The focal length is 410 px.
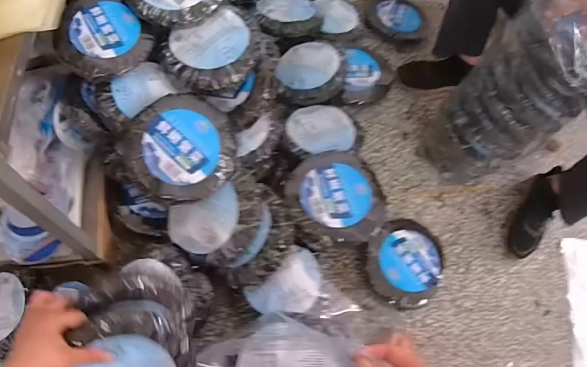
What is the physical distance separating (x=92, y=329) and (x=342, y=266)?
22.99 inches

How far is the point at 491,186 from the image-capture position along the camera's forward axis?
104.2 cm

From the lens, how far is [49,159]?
70.8cm

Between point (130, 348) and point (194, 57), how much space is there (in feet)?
1.75

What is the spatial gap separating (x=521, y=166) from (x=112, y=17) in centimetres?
109.7

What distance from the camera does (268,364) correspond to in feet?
1.81

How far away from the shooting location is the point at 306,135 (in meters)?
0.92

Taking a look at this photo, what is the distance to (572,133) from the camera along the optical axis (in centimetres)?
114.3

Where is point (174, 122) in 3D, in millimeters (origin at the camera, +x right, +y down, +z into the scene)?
(-205, -109, 694)

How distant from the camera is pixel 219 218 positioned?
72.6 cm

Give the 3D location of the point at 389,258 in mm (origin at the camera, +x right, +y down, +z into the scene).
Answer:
(202, 153, 835)

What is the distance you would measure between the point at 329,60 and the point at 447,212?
470 mm

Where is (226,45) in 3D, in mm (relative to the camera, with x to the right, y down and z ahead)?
(-126, -269, 758)

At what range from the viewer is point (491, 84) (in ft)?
2.47

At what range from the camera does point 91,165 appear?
0.79 metres

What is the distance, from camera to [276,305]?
760 millimetres
